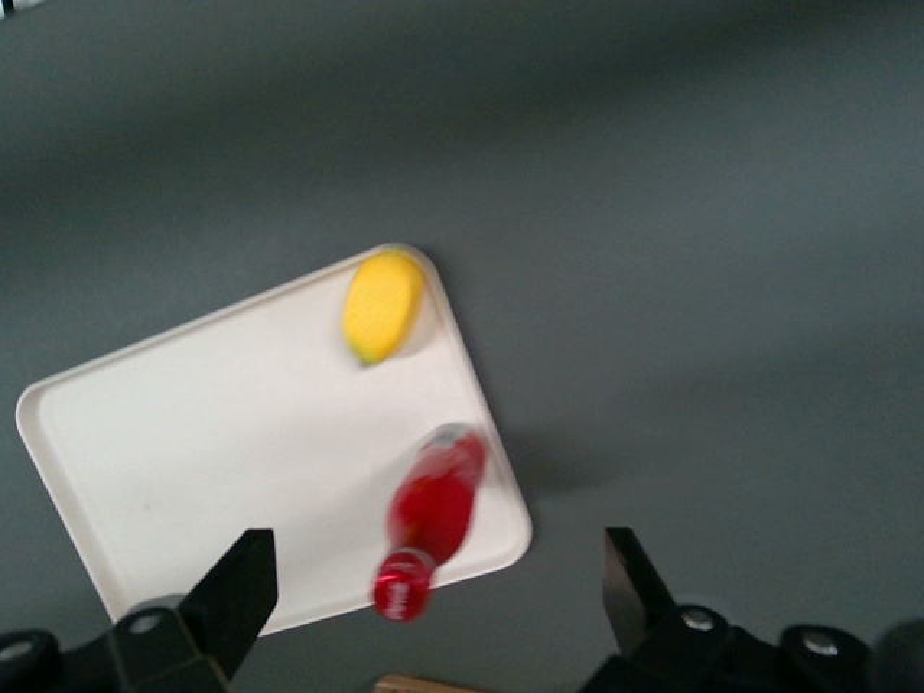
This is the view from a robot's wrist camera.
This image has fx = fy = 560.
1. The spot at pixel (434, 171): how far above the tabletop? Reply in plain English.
Its height is 0.0 cm.
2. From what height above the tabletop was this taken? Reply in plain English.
The camera is at 41.6 cm.
